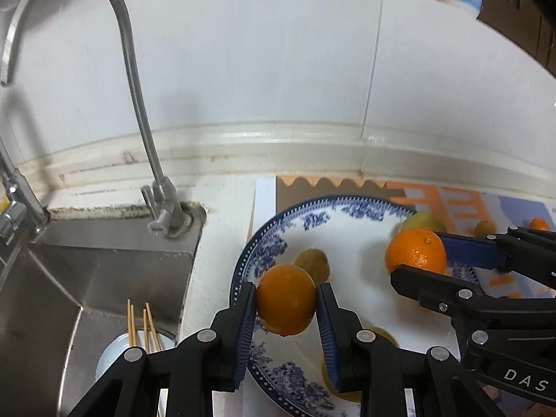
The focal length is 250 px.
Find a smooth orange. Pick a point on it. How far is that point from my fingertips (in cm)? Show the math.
Where the fingertips would meet: pixel (285, 291), depth ≈ 13.1 cm
Smooth orange: pixel (285, 290), depth ≈ 10.7 cm
Forward = object depth - fingertip depth = 10.7 - 13.1 = -2.4 cm
Right of the fingertips ≈ 0.0 cm
Down from the fingertips ≈ -0.7 cm
Straight-line distance = √(forward² + right² + down²) = √((-2.4)² + 0.0² + (-0.7)²) = 2.5 cm
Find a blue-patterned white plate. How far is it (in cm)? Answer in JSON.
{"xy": [352, 230], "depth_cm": 23.1}
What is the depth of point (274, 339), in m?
0.155
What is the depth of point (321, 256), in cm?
18.9
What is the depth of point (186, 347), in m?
0.069
